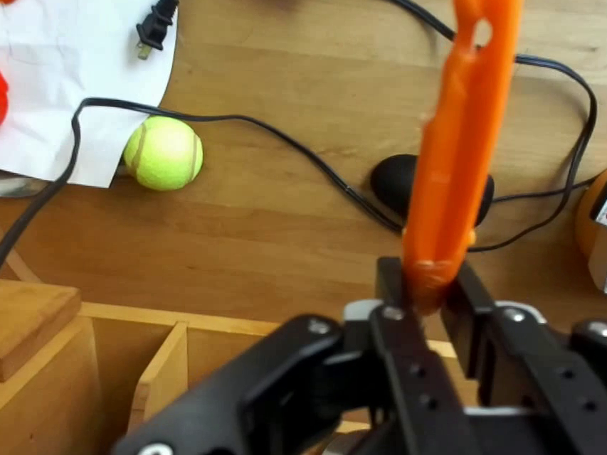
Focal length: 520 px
Q1. Quick sanity check: the spatula at <461, 136> more than 0.07 m out from the camera? (yes/no)
A1. yes

Q2. Point <11, 136> or point <8, 346>, farther from camera? Answer in a sentence.
A2. When point <11, 136> and point <8, 346> are compared by camera distance, the farther is point <11, 136>.

Q3. Is the gap between the camera and point <307, 186> smaller than 0.9 m? (yes/no)
A3. yes

Q4. Could you check if point <129, 287> is closer to the camera than 0.2 m? (yes/no)
A4. no

Q5. Please compute the straight-line distance between point <307, 186> and the spatula at <461, 136>. Answer in a sentence.
A5. The segment joining point <307, 186> and the spatula at <461, 136> has a length of 0.364 m.

Q6. Please report the distance between the lens and point <15, 210>. Answer in a sentence.
A6. Along the camera's viewing axis, point <15, 210> is 0.528 m out.

Q7. Can you tell how far point <145, 202> is from the camera? Answer in a sentence.
A7. Point <145, 202> lies at roughly 0.511 m from the camera.

